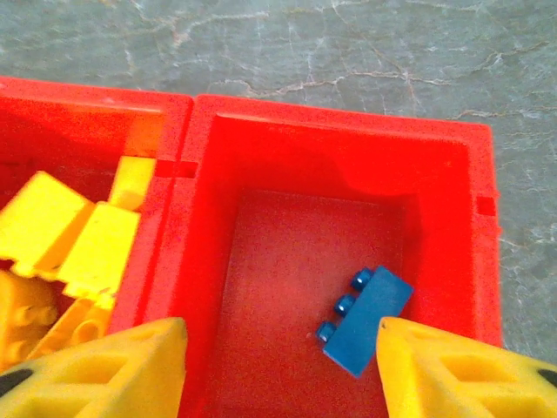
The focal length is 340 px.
Find the real distance, not the image one, between the surface at 452,66 and the surface at 465,237. (Unit: centimeters) Return JSON. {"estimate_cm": 16.3}
Find the real distance, not the image one, between the surface at 246,251 and the surface at 215,202. (Unit: centimeters) Return JSON. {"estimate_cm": 5.4}
Find the real distance, not the image one, between the surface at 365,281 and the surface at 84,242. (Unit: centimeters) Return JSON. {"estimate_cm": 13.2}
I want to know how far the surface at 452,66 is from the camera. (Unit: centimeters) Return JSON. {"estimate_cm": 23.7}
Between the surface at 365,281 and the surface at 246,251, which is nearer the lens? Return JSON. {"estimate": "surface at 365,281"}
